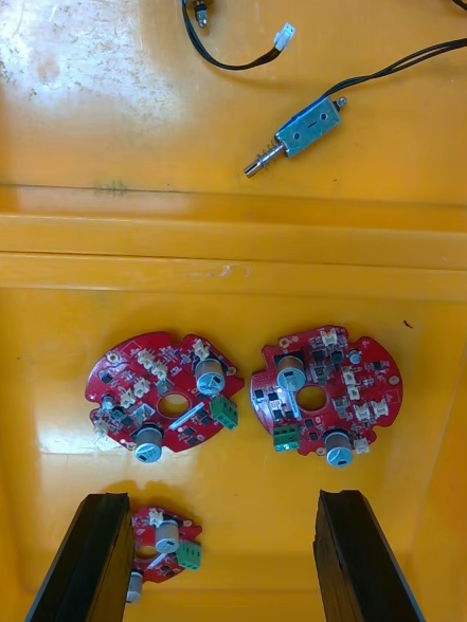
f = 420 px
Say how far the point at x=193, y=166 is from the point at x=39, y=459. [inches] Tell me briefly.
8.6 in
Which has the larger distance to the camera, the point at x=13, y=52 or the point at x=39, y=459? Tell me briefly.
The point at x=39, y=459 is farther.
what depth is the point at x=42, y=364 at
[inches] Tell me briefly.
Depth: 9.9 in.
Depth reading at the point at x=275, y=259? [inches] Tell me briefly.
6.7 in, roughly.
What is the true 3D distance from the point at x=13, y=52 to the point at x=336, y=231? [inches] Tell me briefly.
My estimate is 6.8 in.
